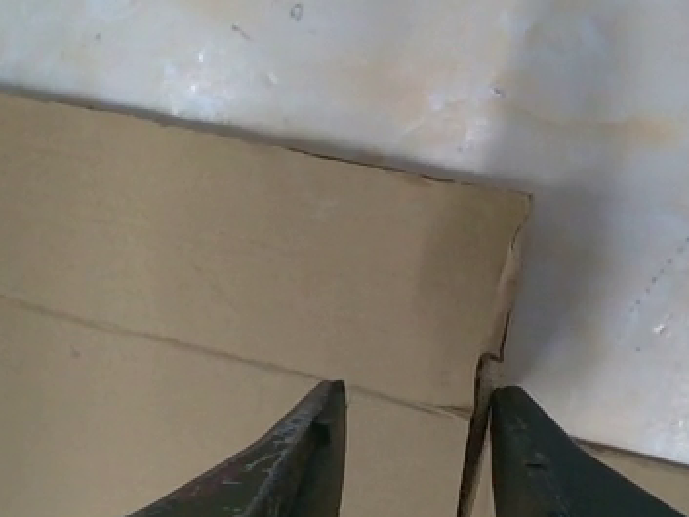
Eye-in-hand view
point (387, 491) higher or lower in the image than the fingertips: lower
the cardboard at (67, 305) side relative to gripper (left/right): left
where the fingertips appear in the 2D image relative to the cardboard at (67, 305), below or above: below
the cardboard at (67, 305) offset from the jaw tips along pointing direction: 5.6 cm
